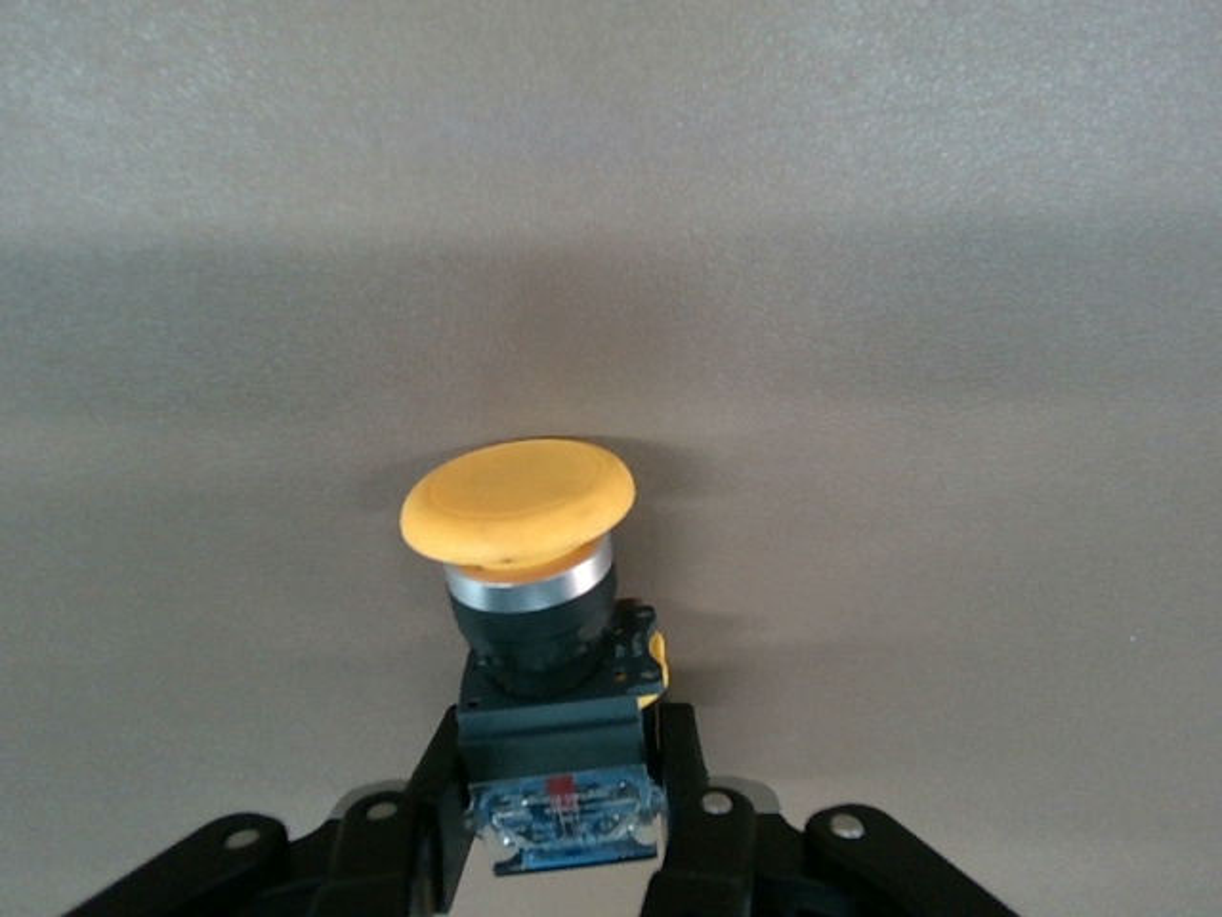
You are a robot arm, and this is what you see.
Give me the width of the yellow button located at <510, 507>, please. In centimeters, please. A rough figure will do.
4 cm

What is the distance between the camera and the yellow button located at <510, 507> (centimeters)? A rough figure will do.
12 cm

